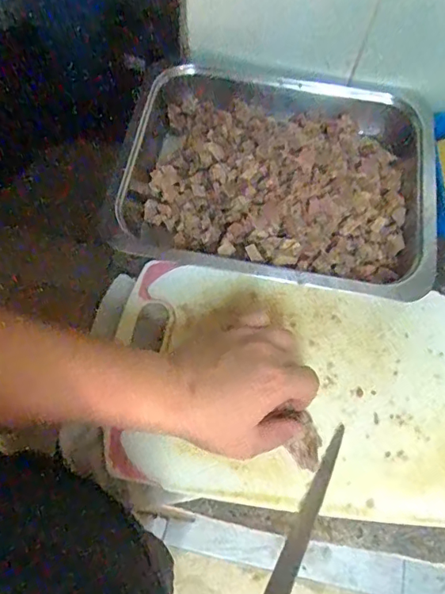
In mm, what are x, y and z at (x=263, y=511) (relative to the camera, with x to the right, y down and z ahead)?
(37, 195, 451)

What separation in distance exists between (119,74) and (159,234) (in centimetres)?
16.5

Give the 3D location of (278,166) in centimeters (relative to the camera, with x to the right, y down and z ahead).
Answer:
(5.5, -13.0, 49.8)

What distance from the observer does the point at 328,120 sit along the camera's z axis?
60.1 centimetres

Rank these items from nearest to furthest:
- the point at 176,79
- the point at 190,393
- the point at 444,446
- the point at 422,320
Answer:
the point at 190,393 < the point at 444,446 < the point at 422,320 < the point at 176,79

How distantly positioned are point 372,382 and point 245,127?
301 mm

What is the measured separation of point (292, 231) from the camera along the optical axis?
50.6 centimetres

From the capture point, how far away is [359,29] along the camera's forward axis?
1.801 ft

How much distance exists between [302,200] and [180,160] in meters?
0.148

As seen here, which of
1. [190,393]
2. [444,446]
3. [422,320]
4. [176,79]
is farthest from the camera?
[176,79]

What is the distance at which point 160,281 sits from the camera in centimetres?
51.0

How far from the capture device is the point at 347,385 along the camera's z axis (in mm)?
485

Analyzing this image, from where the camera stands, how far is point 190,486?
440mm

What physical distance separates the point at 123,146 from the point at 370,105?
29.1 centimetres

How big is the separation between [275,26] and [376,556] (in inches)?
47.01

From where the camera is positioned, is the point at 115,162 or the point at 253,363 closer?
the point at 253,363

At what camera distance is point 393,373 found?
495mm

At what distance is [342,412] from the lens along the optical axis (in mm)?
472

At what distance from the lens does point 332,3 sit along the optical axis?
0.525 meters

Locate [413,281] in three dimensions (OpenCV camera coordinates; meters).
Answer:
(0.185, -0.015, 0.487)

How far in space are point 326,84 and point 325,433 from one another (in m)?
0.404

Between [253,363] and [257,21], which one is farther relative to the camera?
[257,21]

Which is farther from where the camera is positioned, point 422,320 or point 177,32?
point 177,32
